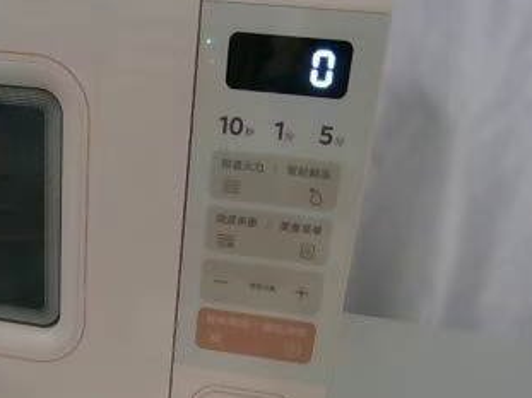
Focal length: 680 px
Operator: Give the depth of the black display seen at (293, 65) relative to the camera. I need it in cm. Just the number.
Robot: 28.9
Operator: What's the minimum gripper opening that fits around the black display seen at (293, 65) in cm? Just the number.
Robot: 2.3
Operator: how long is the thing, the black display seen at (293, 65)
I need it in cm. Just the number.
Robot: 5.3
